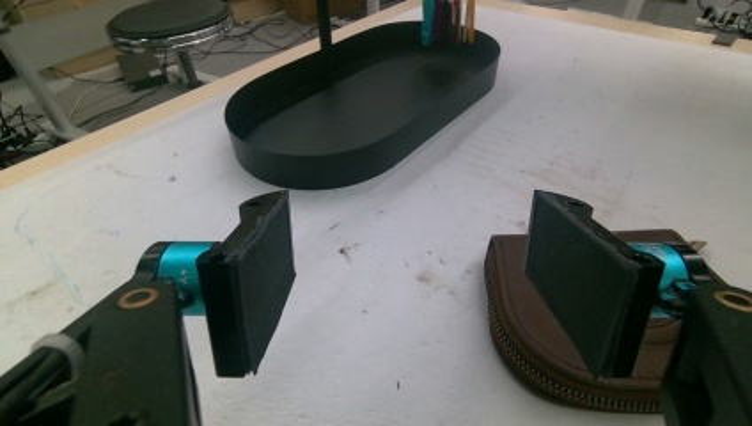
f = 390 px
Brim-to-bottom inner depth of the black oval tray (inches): 1.1 inches
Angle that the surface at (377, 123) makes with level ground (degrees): 1 deg
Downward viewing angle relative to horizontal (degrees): 43 deg
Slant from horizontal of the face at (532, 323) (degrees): 3 deg
